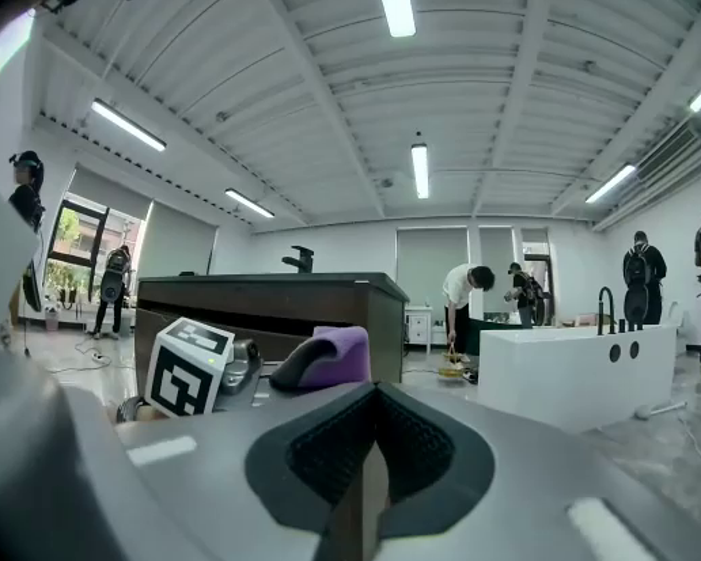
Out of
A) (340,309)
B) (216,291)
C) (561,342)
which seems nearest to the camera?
(340,309)

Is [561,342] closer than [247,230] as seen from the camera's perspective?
Yes

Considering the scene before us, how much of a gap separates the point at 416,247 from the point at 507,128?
2877 mm

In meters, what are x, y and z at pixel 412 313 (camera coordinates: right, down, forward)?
(1.088, 0.582, 3.499)

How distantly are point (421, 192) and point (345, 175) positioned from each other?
132.2cm

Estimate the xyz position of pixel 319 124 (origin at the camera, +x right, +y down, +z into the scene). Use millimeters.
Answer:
(-435, -1970, 2253)

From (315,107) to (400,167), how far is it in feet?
5.08

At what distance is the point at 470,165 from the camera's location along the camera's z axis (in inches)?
101.51

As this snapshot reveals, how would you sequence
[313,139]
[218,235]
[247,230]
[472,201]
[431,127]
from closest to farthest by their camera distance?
[431,127] → [313,139] → [472,201] → [218,235] → [247,230]

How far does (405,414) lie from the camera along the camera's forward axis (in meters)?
0.08

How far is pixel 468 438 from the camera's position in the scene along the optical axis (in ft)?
0.20

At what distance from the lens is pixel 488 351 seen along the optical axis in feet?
3.92

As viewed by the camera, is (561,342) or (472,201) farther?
(472,201)

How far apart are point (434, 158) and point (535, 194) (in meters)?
2.31

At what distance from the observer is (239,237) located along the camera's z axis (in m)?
5.33

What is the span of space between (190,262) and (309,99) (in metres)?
4.32

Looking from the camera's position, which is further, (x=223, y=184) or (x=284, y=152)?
(x=223, y=184)

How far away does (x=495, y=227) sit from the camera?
3697 millimetres

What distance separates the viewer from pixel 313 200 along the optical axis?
4210 millimetres

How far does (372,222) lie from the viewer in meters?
4.65

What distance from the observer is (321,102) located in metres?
1.74

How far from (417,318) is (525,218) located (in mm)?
3310

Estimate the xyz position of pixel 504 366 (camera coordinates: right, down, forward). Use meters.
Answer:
(0.857, 0.492, 0.916)
